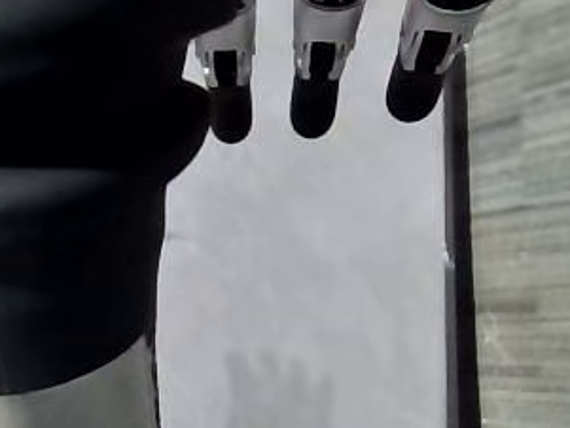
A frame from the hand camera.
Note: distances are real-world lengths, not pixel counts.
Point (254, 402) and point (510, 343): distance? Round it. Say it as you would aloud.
Thirty-nine centimetres.
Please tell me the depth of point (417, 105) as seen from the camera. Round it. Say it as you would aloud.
Seventeen centimetres.
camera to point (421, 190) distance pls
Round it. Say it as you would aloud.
Eighty centimetres.
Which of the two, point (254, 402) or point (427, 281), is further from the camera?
Point (427, 281).
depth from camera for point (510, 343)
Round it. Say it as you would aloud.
Seventy-two centimetres.
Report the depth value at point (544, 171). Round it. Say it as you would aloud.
Seventy-six centimetres.
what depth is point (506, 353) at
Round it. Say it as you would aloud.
Seventy-two centimetres.
